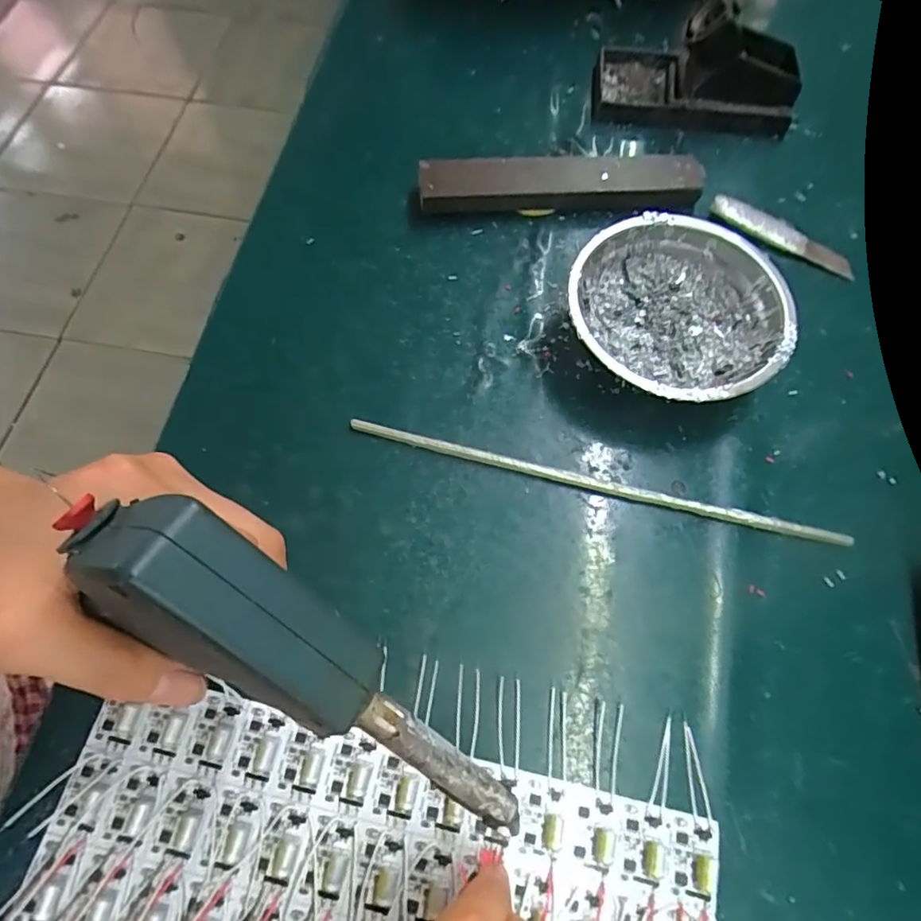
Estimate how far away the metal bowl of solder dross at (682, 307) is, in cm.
32.3
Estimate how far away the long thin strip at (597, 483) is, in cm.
30.2
